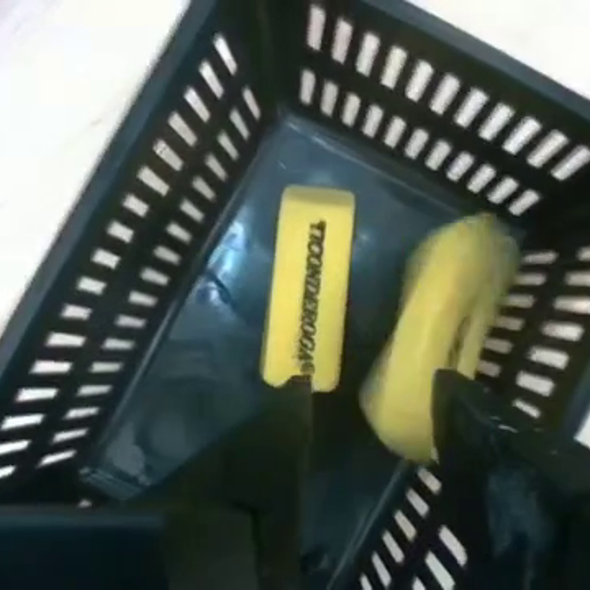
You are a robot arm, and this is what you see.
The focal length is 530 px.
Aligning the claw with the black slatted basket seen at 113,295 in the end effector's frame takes 6.5 cm to the left and 1.1 cm up.
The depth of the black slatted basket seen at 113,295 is 13.4 cm.
